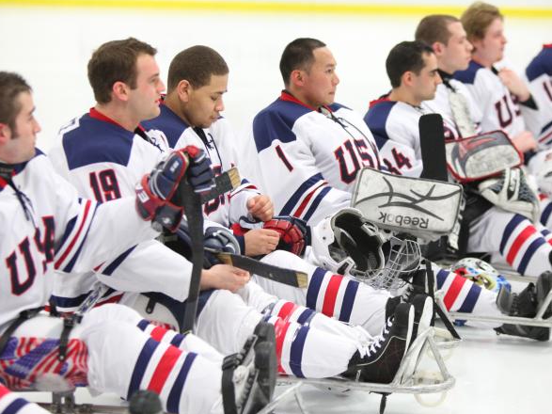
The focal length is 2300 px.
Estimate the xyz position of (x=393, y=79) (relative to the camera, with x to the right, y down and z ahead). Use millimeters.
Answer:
(510, -553, 9982)

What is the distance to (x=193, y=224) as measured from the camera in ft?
19.6

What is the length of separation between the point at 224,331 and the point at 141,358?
111cm

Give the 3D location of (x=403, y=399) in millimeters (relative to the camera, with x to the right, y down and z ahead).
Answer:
(405, 609, 7287)

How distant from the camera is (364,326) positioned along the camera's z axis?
755 centimetres

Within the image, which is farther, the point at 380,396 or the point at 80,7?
the point at 80,7

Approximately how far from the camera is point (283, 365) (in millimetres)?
6559

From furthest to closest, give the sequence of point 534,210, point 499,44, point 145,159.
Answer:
point 499,44 > point 534,210 > point 145,159

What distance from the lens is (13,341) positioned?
17.9ft

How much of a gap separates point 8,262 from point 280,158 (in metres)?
3.25

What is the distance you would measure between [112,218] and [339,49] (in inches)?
685

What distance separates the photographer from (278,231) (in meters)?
7.72

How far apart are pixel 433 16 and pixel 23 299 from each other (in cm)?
626

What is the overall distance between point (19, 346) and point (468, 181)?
450cm

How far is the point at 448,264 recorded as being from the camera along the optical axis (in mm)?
9895

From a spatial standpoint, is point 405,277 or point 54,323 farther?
point 405,277

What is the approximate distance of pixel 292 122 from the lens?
8.70 metres

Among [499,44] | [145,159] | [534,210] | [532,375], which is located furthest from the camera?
[499,44]

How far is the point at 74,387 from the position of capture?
5.63m

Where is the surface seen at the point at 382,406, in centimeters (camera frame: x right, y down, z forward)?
(32, 60, 689)

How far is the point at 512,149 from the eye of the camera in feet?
32.0

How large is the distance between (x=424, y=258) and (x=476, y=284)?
2.54 ft

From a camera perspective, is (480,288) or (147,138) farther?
(480,288)
